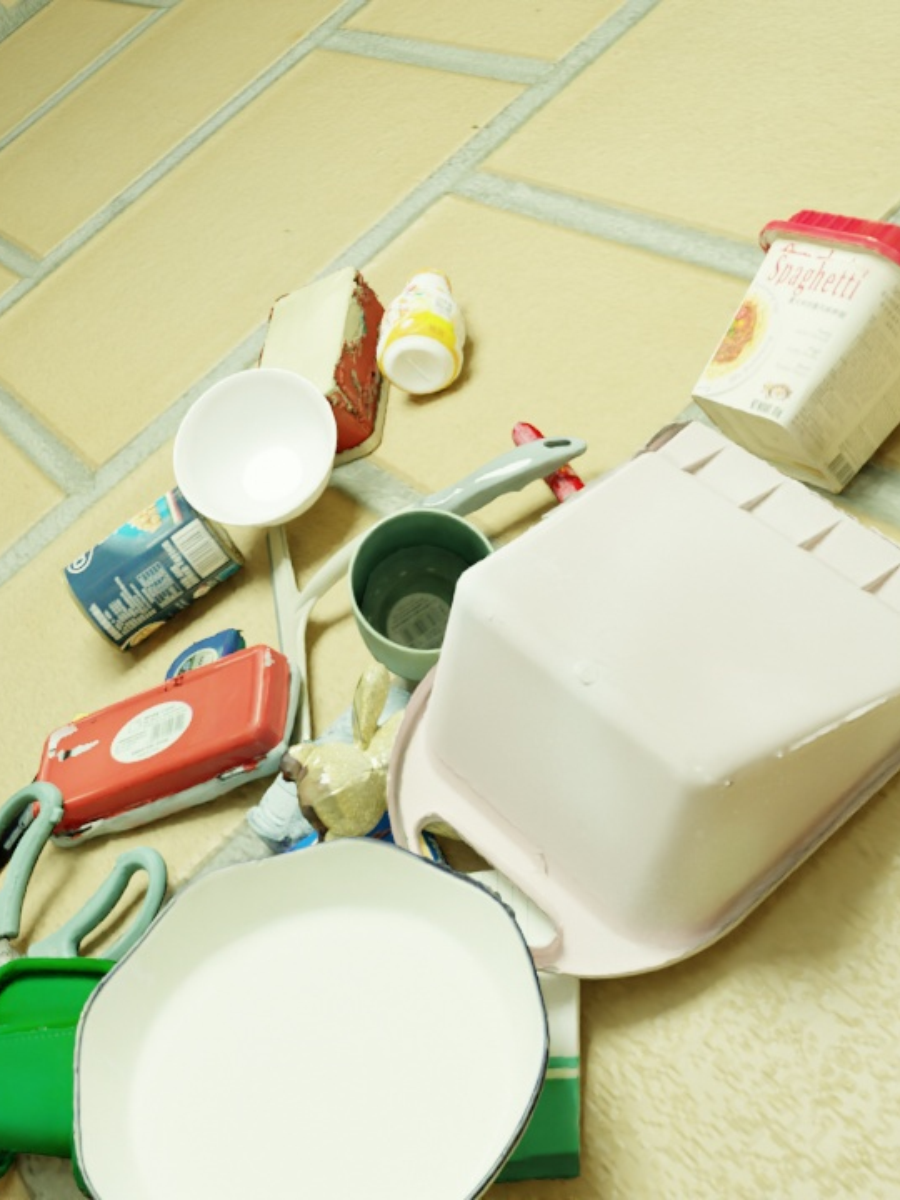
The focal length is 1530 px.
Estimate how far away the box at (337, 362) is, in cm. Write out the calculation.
Edges: (335, 272), (335, 465)
Physical size ≈ 14.8 cm
Size in the image = 465 - 272 = 193 px
Distance = focal length × physical size / size in the image = 1530 × 14.8 / 193 = 117.3 cm
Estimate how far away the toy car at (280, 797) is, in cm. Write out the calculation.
Edges: (403, 681), (264, 844)
Physical size ≈ 12.4 cm
Size in the image = √((403 - 264)² + (844 - 681)²) = 214 px
Distance = focal length × physical size / size in the image = 1530 × 12.4 / 214 = 88.7 cm
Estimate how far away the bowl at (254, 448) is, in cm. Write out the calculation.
Edges: (172, 448), (336, 448)
Physical size ≈ 11.6 cm
Size in the image = 336 - 172 = 164 px
Distance = focal length × physical size / size in the image = 1530 × 11.6 / 164 = 108.2 cm
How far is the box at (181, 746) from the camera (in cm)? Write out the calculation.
Edges: (34, 780), (292, 673)
Physical size ≈ 17.6 cm
Size in the image = √((292 - 34)² + (780 - 673)²) = 279 px
Distance = focal length × physical size / size in the image = 1530 × 17.6 / 279 = 96.5 cm
